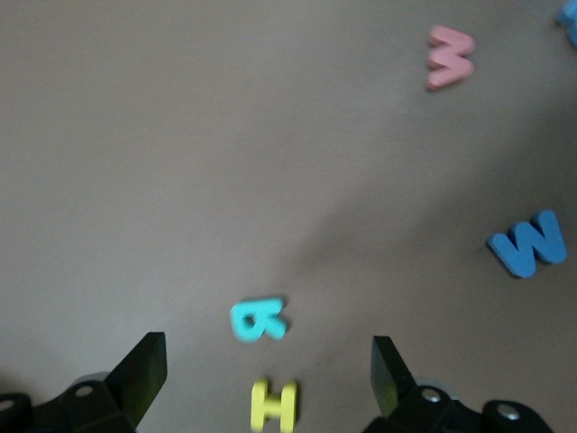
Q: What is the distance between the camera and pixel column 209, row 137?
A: 9.4in
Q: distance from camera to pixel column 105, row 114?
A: 9.7in
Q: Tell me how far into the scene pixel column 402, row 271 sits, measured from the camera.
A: 8.9in
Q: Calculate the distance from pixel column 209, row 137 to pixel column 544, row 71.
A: 8.4in
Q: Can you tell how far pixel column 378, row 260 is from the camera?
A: 8.9in
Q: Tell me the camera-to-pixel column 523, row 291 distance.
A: 8.5in
